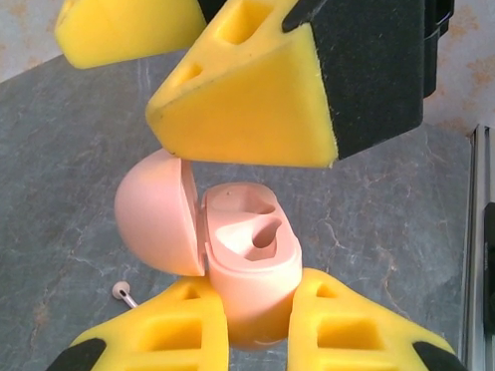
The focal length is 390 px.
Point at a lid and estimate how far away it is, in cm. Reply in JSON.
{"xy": [155, 197], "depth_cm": 7.6}
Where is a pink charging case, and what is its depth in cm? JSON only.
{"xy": [238, 229], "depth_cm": 8.9}
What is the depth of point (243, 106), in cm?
7.4
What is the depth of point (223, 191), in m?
0.102
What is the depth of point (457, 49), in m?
0.643
